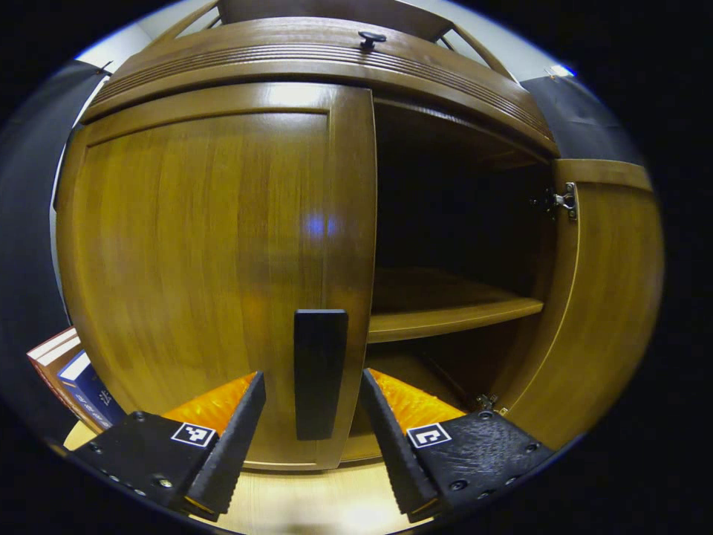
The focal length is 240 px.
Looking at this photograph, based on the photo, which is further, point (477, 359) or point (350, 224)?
point (477, 359)

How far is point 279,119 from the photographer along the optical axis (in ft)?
0.374

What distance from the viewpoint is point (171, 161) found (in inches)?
4.02

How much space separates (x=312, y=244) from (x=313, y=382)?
0.102 metres

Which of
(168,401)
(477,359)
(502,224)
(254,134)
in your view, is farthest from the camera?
(477,359)

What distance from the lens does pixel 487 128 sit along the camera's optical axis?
16.4cm

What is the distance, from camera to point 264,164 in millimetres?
119

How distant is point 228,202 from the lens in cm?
11.9

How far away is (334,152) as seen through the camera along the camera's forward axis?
0.126 metres

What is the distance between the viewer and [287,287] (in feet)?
0.460

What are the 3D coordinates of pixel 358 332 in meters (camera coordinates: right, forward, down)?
(0.002, 0.148, 0.047)

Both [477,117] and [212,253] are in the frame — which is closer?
[212,253]

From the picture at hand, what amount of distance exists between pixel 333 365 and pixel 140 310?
0.486 feet

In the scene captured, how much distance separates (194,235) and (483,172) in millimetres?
409

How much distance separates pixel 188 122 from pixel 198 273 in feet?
0.386

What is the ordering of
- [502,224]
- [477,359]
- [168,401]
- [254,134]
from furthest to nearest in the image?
[477,359]
[502,224]
[168,401]
[254,134]

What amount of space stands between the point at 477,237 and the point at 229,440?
1.420ft

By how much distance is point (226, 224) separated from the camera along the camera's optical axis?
0.401 ft

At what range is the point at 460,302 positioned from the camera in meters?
0.256

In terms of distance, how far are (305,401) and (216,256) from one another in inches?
5.02

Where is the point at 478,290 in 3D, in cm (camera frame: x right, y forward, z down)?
(17.7, 30.9, 3.6)

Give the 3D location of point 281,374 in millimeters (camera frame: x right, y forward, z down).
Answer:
(-53, 154, 91)
